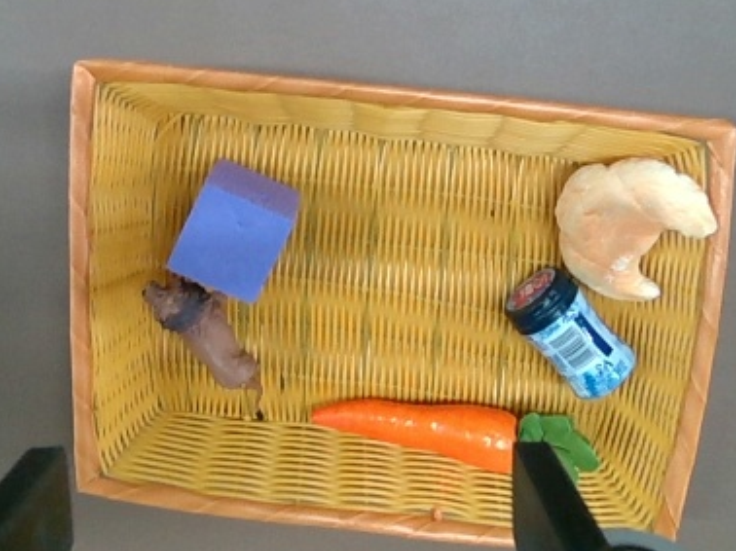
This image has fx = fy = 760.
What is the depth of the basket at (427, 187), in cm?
46.4
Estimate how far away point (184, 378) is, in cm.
53.7
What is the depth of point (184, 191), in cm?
50.9
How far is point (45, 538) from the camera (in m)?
0.137
